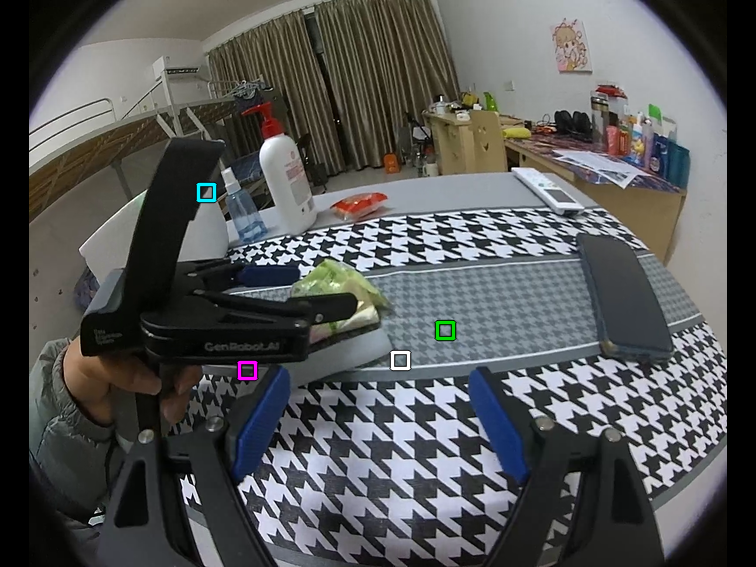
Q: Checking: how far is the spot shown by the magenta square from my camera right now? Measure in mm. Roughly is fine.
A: 194 mm
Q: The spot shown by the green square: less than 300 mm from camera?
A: yes
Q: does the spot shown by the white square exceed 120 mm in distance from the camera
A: yes
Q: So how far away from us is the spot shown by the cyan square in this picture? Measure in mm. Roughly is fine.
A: 328 mm
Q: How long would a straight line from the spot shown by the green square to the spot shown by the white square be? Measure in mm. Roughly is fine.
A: 40 mm
